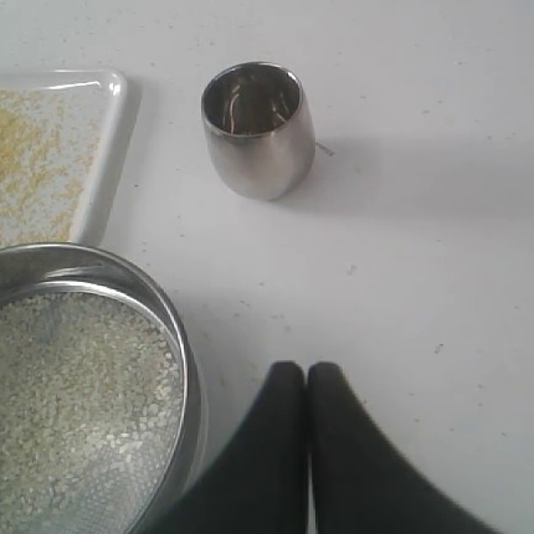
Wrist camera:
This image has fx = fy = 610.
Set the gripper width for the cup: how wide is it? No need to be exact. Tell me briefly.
A gripper closing on the cup needs an opening of about 7 cm.
